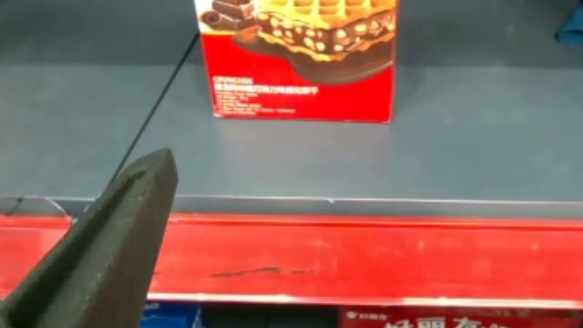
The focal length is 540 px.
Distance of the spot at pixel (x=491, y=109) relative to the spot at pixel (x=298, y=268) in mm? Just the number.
150

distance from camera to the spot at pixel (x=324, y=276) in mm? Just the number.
266

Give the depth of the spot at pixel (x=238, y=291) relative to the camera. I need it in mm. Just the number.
272

